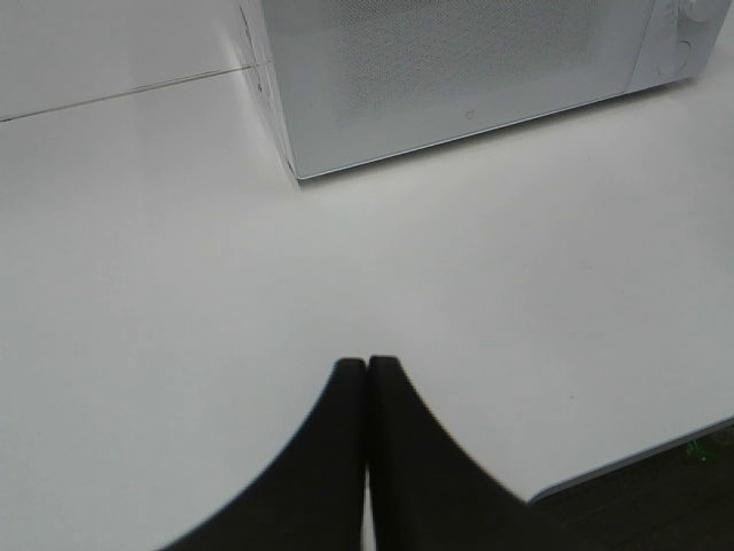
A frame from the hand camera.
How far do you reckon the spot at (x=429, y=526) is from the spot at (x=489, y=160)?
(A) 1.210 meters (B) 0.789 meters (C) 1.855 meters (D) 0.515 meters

(D)

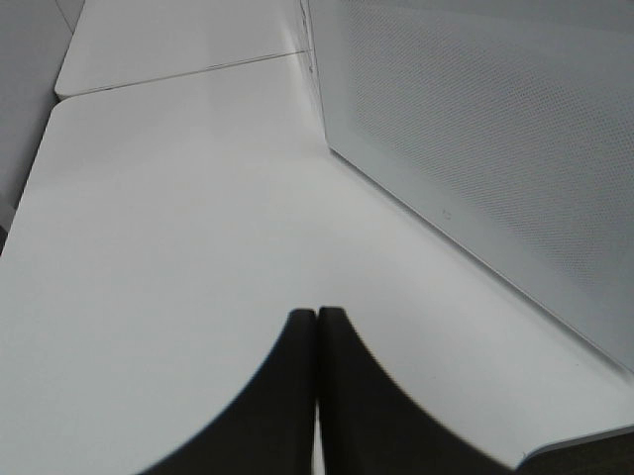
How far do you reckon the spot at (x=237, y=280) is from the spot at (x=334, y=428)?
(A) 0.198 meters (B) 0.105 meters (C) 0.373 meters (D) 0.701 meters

(C)

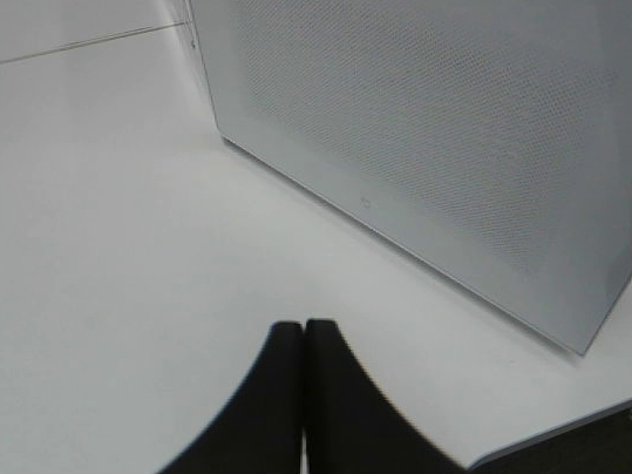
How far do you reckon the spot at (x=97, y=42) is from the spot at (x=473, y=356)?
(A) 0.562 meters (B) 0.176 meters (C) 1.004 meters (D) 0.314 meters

(A)

